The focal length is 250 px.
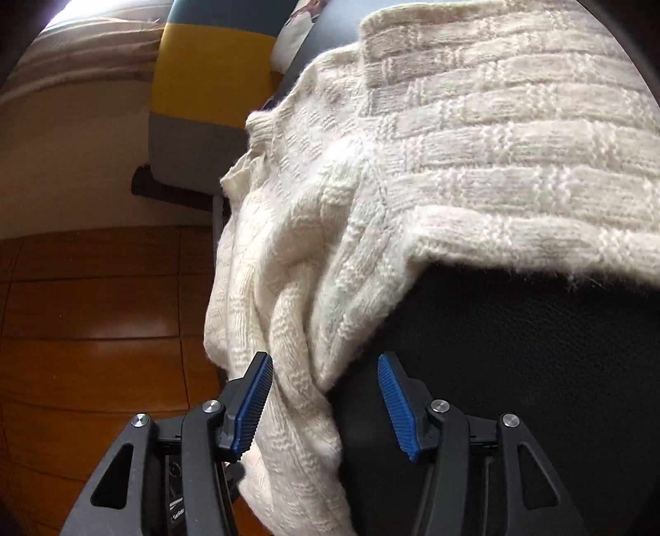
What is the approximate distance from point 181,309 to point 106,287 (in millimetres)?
494

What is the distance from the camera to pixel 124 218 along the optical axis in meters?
1.17

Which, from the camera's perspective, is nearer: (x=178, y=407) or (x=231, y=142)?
(x=231, y=142)

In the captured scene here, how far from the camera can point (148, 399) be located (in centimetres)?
91.3

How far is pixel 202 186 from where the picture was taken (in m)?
0.94

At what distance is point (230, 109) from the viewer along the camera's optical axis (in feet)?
2.15

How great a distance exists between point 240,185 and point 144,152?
1128 millimetres

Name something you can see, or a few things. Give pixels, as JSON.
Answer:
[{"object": "wooden floor", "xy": [90, 322]}, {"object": "black table", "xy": [536, 371]}]

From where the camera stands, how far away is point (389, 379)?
9.8 centimetres

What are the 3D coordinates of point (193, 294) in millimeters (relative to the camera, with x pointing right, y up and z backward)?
(-729, -46, -1280)

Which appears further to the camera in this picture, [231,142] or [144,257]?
[144,257]

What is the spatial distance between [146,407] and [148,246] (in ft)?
3.06

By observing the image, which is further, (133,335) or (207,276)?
(207,276)

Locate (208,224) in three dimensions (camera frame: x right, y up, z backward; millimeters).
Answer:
(-770, 415, -1530)

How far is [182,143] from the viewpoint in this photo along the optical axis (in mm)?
736

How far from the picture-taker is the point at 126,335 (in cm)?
99.0

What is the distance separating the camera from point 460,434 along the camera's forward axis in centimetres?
5.7

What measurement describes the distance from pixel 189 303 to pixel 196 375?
0.40 metres
